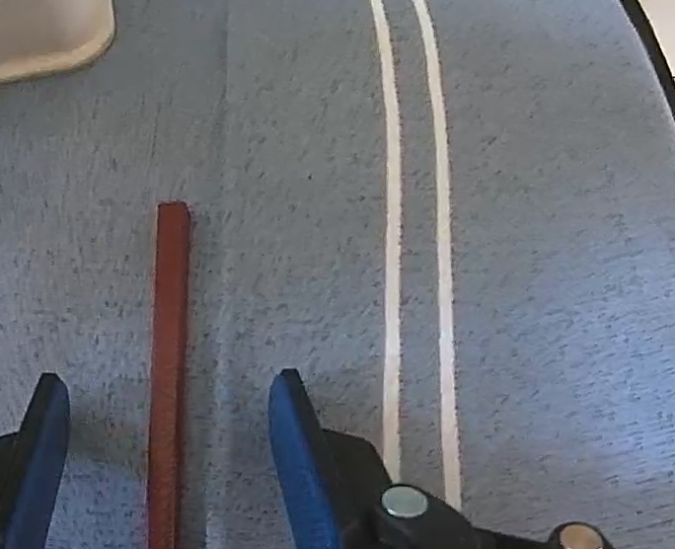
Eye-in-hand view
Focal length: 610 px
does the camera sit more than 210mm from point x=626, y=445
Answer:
no
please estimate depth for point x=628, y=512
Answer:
13.0cm from the camera.
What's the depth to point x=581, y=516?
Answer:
It's roughly 12.9cm from the lens.
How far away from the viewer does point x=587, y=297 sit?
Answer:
The camera is 15.1cm from point x=587, y=297.
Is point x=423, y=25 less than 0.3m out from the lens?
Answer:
yes
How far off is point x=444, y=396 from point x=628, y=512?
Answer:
Looks like 5.9cm.
